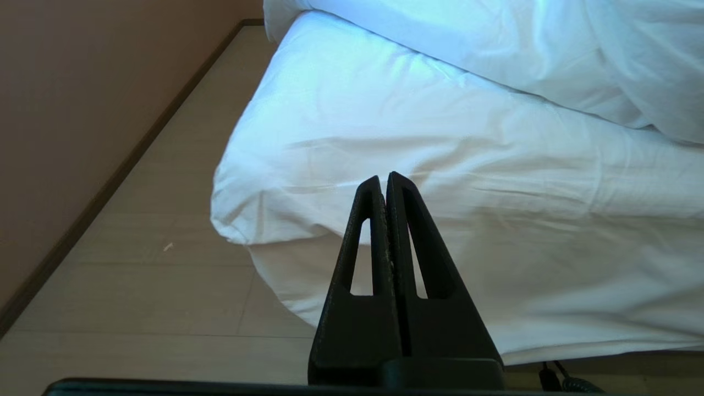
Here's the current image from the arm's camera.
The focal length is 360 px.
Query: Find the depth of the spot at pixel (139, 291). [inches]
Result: 35.7
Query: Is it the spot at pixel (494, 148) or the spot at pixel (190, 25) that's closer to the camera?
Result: spot at pixel (494, 148)
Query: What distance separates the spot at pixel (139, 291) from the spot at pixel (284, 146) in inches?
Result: 29.4
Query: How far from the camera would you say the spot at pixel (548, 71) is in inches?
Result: 15.3
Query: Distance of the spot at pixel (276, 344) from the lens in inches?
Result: 31.4
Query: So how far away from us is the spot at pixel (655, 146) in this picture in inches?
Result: 14.3
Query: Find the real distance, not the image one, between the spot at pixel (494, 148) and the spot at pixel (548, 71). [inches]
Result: 4.4
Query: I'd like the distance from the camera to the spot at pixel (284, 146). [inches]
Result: 15.7
